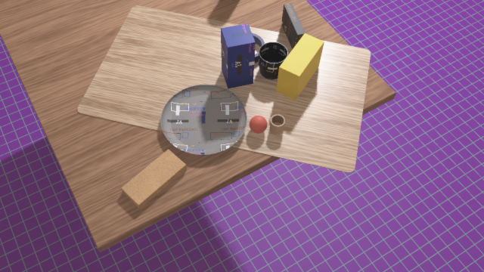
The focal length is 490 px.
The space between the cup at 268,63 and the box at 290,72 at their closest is 0.8 centimetres.
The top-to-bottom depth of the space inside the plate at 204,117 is 1.4 centimetres.
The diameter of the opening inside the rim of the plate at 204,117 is 20.2 centimetres.
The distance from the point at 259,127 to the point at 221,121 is 10.1 centimetres.
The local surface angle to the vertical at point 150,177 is 90°.
